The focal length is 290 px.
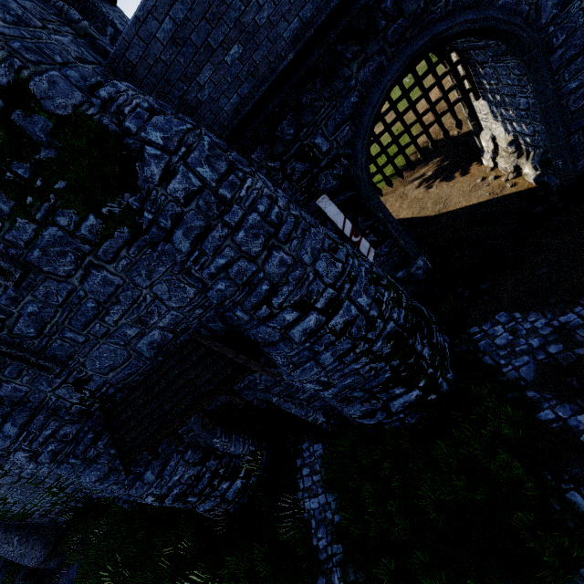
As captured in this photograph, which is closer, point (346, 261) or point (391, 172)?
point (346, 261)

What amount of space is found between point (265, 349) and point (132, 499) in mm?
7695

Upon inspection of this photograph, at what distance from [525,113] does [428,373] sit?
848 cm

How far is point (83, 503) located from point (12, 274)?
22105 mm

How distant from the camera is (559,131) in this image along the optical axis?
8172 mm

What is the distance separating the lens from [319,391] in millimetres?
8172

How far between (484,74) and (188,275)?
36.3 feet

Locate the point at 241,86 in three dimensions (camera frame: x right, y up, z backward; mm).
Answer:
(-1129, 4586, -6508)

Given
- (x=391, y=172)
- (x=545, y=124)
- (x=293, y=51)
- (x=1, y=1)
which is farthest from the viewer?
(x=391, y=172)

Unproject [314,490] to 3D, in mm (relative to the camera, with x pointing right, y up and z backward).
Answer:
(739, -6558, -9648)

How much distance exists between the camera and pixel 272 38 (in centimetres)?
608

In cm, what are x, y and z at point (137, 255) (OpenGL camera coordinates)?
(-302, 70, -570)

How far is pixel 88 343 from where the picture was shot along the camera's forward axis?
22.7ft

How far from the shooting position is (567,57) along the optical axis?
7.30 meters

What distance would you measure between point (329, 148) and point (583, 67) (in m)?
6.71

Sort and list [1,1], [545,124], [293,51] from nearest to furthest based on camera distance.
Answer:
[1,1]
[293,51]
[545,124]

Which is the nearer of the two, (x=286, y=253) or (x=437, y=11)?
(x=286, y=253)

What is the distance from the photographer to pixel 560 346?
23.9 feet

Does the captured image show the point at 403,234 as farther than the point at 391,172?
No

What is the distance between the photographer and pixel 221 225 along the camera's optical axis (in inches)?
213

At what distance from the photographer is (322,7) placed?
231 inches

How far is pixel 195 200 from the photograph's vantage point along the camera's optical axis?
5.14 metres

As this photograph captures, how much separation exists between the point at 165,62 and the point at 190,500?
43.0 ft
